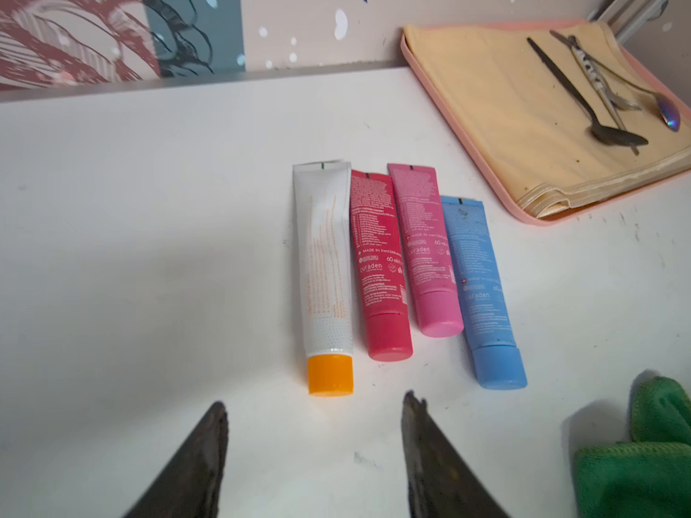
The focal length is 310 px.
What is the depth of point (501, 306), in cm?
22.1
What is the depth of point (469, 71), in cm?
37.4
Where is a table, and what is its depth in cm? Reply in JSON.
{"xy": [62, 252], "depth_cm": 20.9}
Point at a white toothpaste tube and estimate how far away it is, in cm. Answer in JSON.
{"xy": [325, 262], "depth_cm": 21.5}
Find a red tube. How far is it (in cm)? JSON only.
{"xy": [381, 272], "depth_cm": 21.8}
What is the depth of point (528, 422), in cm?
21.5
